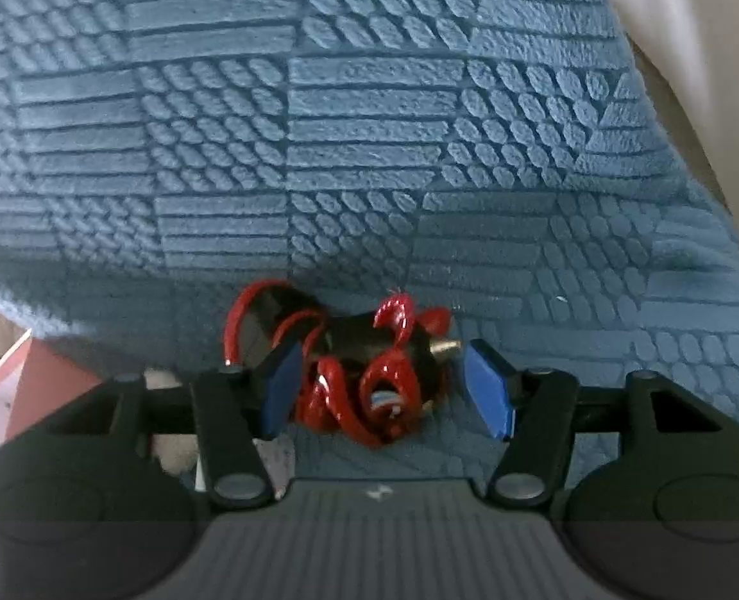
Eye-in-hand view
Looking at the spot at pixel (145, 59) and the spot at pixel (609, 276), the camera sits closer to the spot at pixel (145, 59).
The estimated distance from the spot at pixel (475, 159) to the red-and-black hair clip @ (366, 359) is 87 millimetres.
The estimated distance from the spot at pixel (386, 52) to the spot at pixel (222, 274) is 136 millimetres.
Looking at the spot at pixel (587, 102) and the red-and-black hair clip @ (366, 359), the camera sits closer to the spot at pixel (587, 102).
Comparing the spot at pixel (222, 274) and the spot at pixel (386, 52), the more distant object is the spot at pixel (222, 274).
